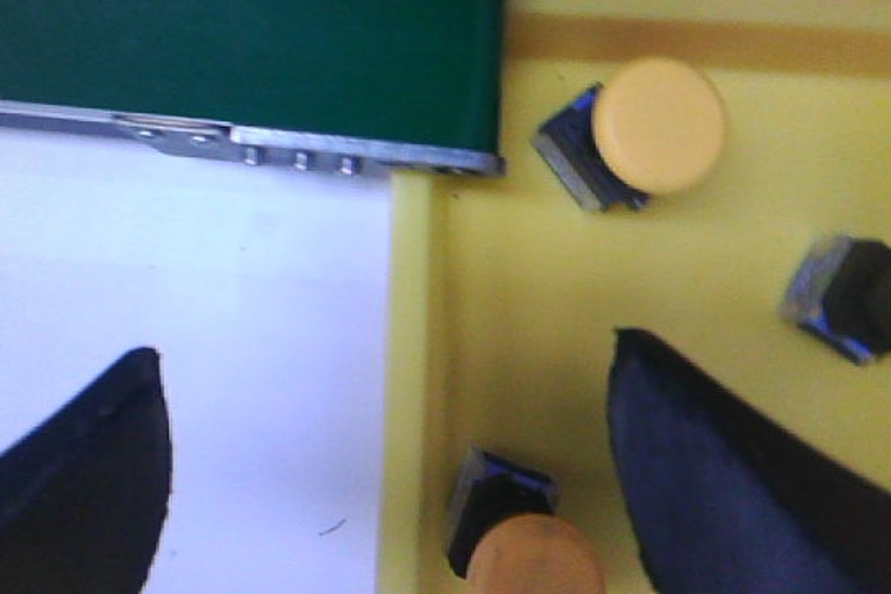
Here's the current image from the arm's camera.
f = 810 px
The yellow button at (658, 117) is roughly 1.5 inches across.
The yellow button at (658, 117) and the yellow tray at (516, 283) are 3.7 inches apart.
